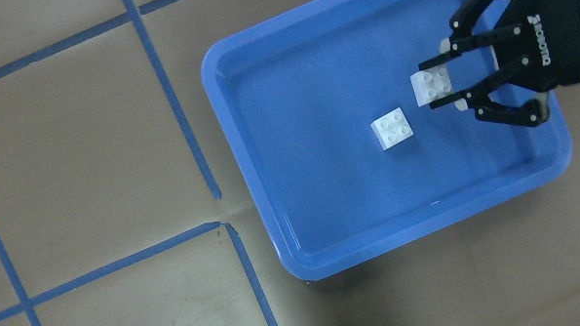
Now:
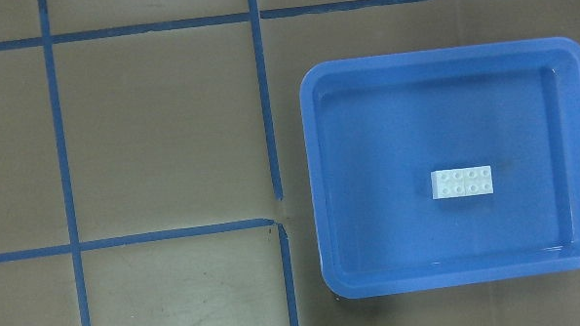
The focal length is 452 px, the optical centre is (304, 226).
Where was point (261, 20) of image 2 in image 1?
[143, 17]
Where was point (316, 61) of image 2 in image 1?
[214, 42]
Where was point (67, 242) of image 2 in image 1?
[17, 301]
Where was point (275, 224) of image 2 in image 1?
[222, 224]
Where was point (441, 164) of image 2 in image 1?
[377, 112]
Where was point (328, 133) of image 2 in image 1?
[248, 114]
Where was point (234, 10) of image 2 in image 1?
[111, 14]
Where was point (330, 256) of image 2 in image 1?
[283, 242]
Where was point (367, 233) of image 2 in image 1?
[318, 207]
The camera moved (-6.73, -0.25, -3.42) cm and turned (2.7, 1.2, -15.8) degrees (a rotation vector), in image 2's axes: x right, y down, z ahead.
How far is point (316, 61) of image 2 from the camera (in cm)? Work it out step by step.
Match in image 1: (214, 42)
Lens distortion: small
Corrected for the turn = (214, 42) rotated by (-2.7, -1.2, 15.8) degrees = (256, 47)
Shift in x = 256 − 316 = -60 px
Pixels from centre = 256 − 304 = -48 px
Depth = (focal length × move right − pixels from centre × move ahead) / shift = (452 × (-6.73) − (-48) × (-3.42)) / (-60) = (-3041.96 − 164.16) / (-60) = -3206.12 / (-60) = 53.4 cm
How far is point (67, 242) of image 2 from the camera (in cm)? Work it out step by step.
Match in image 1: (17, 301)
Lens distortion: small
Corrected for the turn = (17, 301) rotated by (-2.7, -1.2, 15.8) degrees = (-11, 240)
Shift in x = -11 − 67 = -78 px
Pixels from centre = -11 − 304 = -315 px
Depth = (focal length × move right − pixels from centre × move ahead) / shift = (452 × (-6.73) − (-315) × (-3.42)) / (-78) = (-3041.96 − 1077.3) / (-78) = -4119.26 / (-78) = 52.8 cm
